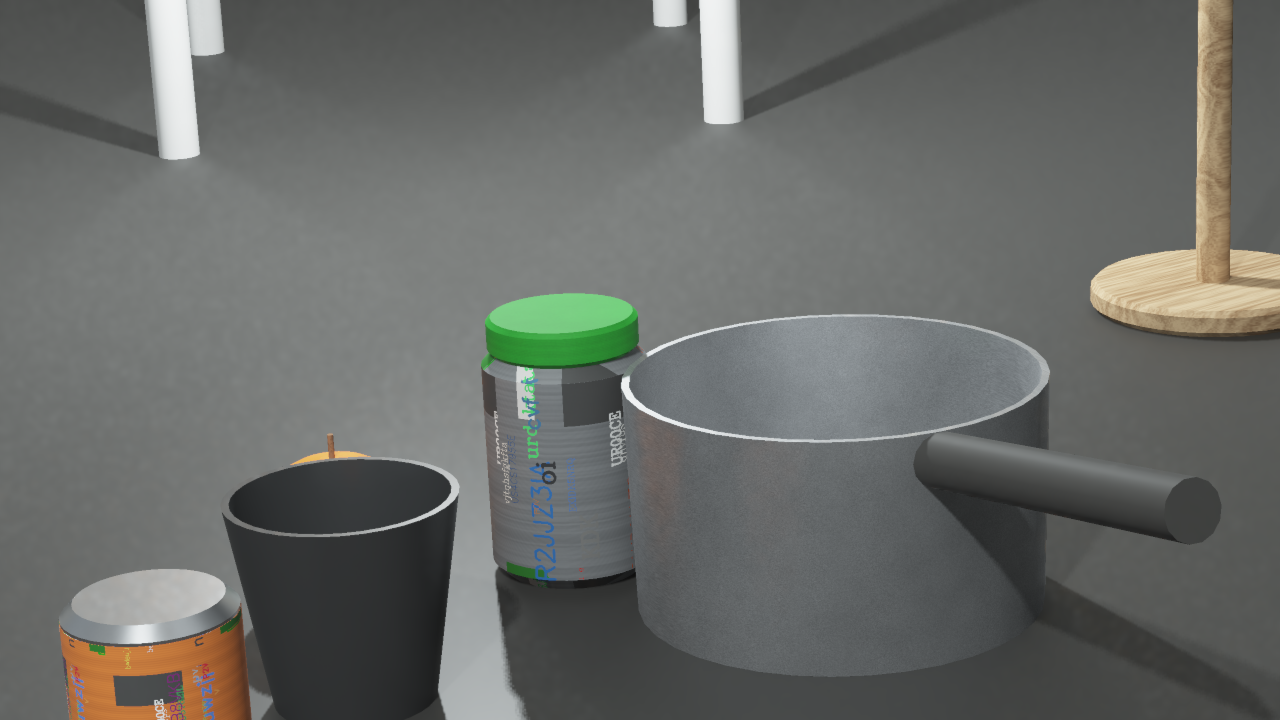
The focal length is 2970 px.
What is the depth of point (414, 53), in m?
2.37
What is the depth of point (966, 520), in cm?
112.2
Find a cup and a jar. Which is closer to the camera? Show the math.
Cup: pixel (350, 589), depth ≈ 107.6 cm
Jar: pixel (559, 438), depth ≈ 120.4 cm
Compare the depths: 107.6 < 120.4
Closer to the camera: cup
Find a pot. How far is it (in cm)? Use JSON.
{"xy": [864, 510], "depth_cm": 110.7}
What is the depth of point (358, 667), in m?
1.09
